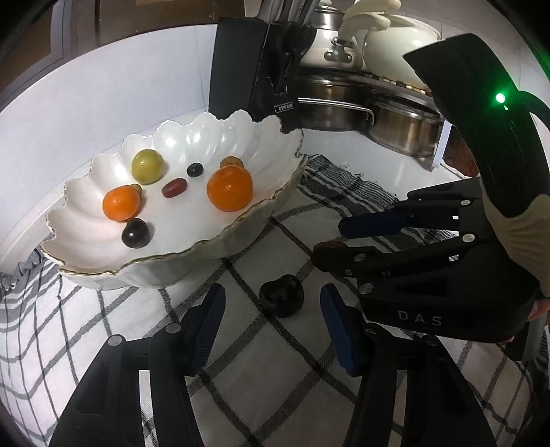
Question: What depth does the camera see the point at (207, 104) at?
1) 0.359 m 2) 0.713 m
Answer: 1) 0.359 m

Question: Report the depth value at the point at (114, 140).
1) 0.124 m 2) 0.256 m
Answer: 2) 0.256 m

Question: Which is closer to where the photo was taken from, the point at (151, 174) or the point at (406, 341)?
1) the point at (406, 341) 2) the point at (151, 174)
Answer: 1) the point at (406, 341)

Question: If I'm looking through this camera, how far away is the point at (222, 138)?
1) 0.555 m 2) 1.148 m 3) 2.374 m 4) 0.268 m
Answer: 4) 0.268 m

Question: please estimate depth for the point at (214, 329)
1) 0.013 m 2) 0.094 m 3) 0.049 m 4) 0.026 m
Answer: 2) 0.094 m

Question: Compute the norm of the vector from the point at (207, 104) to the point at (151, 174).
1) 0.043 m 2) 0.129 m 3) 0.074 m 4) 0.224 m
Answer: 4) 0.224 m

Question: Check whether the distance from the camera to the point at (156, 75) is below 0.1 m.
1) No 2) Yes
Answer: 1) No

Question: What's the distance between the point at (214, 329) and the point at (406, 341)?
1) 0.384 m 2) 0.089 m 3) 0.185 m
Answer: 2) 0.089 m

